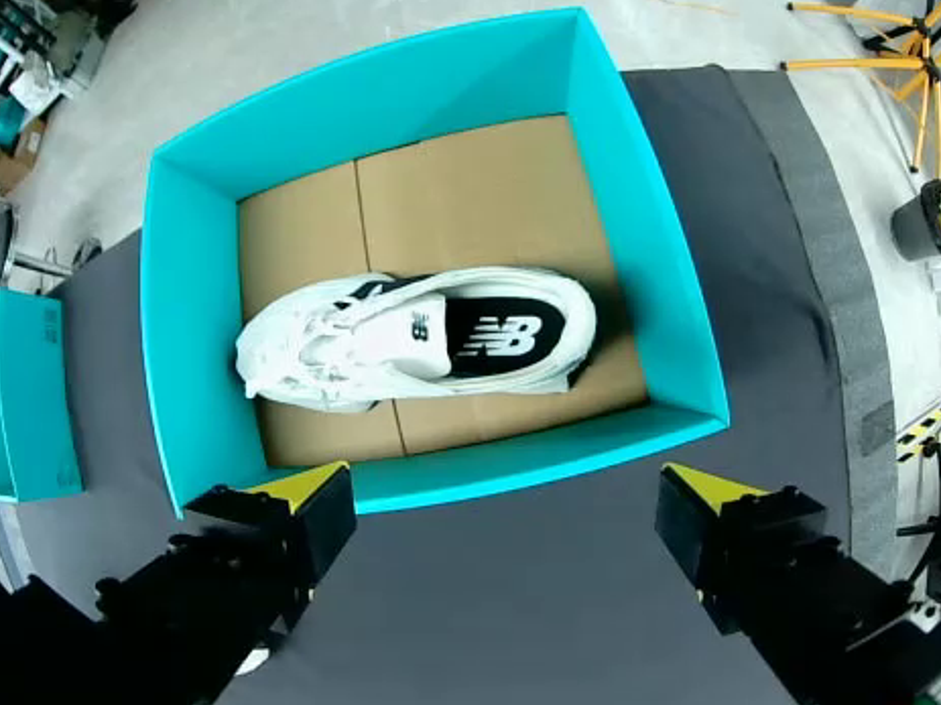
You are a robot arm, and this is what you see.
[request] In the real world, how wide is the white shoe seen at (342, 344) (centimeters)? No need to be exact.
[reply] around 7 centimeters
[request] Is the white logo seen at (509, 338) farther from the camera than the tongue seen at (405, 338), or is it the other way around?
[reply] the white logo
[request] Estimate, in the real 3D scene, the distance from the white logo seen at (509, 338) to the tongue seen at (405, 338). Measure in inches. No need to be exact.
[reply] around 3 inches
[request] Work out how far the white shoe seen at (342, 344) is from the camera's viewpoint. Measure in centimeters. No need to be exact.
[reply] around 27 centimeters
